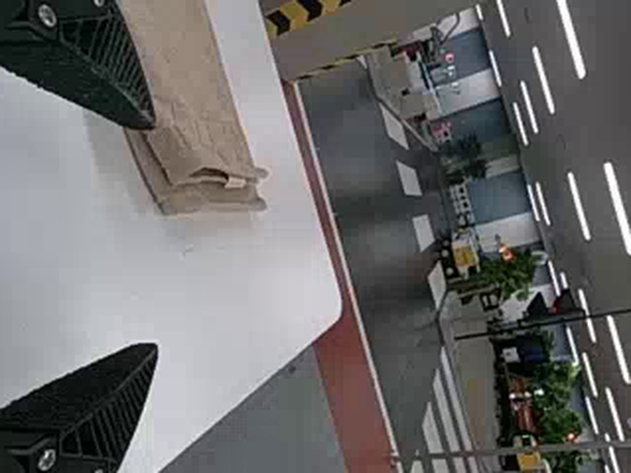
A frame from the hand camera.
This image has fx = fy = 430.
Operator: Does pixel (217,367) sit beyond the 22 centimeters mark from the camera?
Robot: yes
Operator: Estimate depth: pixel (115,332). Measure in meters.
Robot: The camera is 0.282 meters from pixel (115,332).
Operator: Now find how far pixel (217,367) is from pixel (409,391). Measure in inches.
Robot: Around 158.3 inches, point to point.
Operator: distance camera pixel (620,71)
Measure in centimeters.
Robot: Somewhere near 438.7 centimeters.
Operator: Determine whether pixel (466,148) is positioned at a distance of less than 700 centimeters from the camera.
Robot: no
